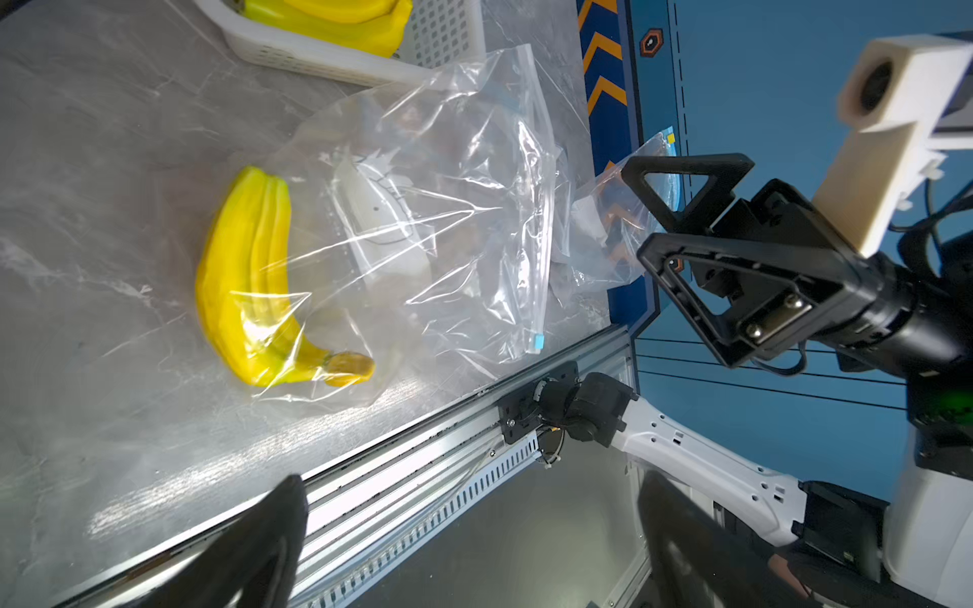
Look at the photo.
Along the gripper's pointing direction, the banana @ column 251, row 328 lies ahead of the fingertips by 15 centimetres.
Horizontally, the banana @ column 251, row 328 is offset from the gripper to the left.
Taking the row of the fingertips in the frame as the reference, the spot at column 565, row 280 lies above it.
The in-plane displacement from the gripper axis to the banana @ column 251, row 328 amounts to 17 centimetres to the left and 4 centimetres down.
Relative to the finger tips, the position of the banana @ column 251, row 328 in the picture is higher.
